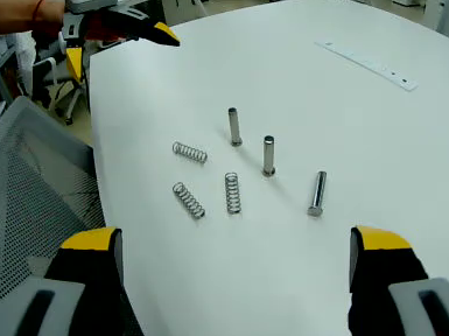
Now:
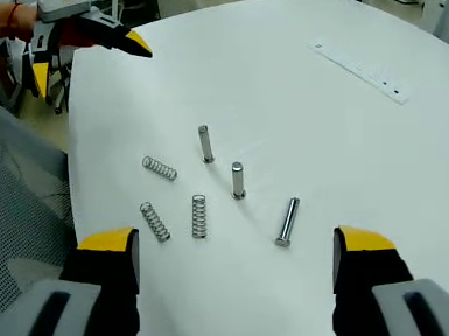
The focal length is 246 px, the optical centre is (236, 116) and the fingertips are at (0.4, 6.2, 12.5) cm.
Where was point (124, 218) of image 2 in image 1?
[155, 200]
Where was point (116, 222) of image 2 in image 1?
[147, 204]
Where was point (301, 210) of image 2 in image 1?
[329, 182]
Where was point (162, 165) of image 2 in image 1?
[192, 149]
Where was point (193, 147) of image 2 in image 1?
[220, 132]
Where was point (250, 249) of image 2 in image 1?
[283, 220]
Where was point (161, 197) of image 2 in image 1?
[193, 179]
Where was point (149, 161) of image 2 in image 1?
[179, 146]
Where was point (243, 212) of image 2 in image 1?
[274, 187]
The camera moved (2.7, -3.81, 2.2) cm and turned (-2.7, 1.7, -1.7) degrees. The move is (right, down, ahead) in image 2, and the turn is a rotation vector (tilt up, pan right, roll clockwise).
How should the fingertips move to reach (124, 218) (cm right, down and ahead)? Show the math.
Match in image 1: (155, 200)
Lens distortion: too large to triangulate
Depth by eye ≈ 26.6 cm
Right of the camera ≈ -14.1 cm
Down from the camera ≈ 12.9 cm
Offset = (right, down, depth) - fingertips = (-14.1, 12.9, 26.6) - (0.4, 6.2, 12.5) = (-14.5, 6.7, 14.1) cm
Would closing now pinch that exact spot? no
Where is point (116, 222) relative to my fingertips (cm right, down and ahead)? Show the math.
Match in image 1: (147, 204)
Lens distortion: too large to triangulate
Depth by eye ≈ 26.1 cm
Right of the camera ≈ -15.1 cm
Down from the camera ≈ 13.3 cm
Offset = (right, down, depth) - fingertips = (-15.1, 13.3, 26.1) - (0.4, 6.2, 12.5) = (-15.5, 7.1, 13.6) cm
Would closing now pinch that exact spot? no
